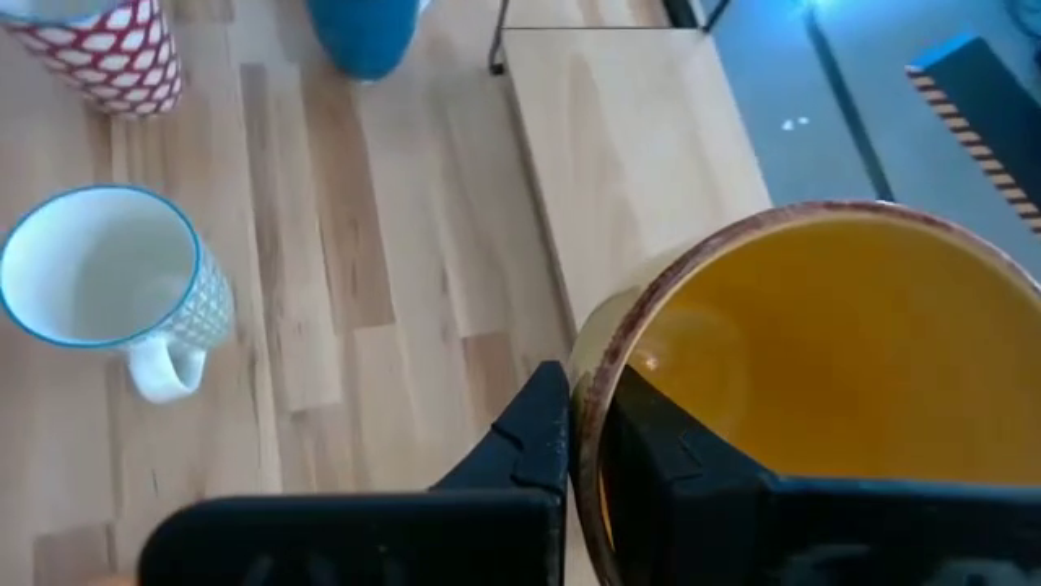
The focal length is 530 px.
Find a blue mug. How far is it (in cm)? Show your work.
Position in the image: (363, 26)
Edges: (319, 40), (410, 40)
Apparent size = 410 - 319 = 91 px
True size ≈ 6.8 cm
Distance from the camera = focal length · true size / apparent size = 530 · 6.8 / 91 = 39.6 cm
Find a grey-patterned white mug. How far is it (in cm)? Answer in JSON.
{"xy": [114, 282], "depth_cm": 31.6}
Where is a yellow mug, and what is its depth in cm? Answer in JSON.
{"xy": [833, 331], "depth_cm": 12.9}
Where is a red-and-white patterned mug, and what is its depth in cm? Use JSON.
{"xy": [103, 43], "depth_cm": 30.8}
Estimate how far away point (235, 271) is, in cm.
37.1
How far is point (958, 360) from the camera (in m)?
0.11
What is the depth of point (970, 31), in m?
2.07
